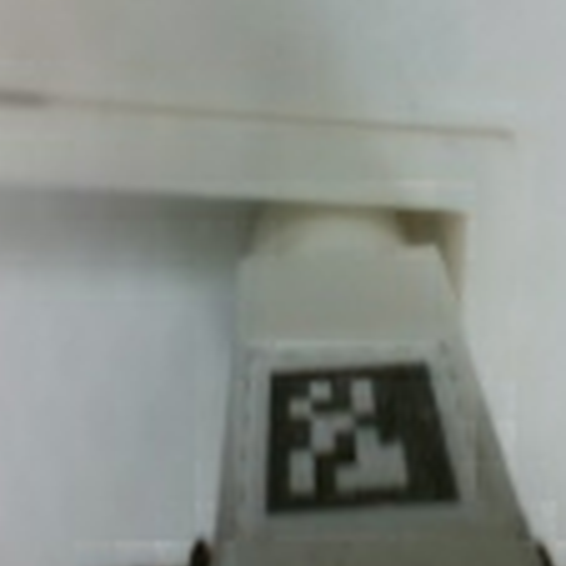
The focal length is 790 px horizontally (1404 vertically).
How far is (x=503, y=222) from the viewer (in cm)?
12.0

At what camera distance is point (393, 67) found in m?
0.116

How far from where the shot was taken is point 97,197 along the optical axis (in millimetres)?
148

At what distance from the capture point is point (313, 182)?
120 millimetres

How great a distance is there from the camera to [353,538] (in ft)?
0.247

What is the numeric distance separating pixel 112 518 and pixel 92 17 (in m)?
0.065

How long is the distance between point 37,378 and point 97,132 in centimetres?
4.6

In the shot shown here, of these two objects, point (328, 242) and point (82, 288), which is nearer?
point (328, 242)

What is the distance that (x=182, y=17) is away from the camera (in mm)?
116

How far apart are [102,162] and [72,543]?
0.058 meters

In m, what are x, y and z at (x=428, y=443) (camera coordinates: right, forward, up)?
(0.015, 0.083, -0.009)

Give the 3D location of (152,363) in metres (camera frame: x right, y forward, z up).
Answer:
(-0.025, 0.153, -0.009)

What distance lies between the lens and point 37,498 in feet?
0.521

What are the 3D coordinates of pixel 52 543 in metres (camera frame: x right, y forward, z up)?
(-0.045, 0.161, -0.029)

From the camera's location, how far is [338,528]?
0.250ft

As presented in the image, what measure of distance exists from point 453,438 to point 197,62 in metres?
0.054

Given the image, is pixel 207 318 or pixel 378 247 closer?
pixel 378 247

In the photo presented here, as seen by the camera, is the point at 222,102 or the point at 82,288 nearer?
the point at 222,102

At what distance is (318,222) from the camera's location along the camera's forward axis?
0.408ft

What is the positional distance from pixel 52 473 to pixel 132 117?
0.057m
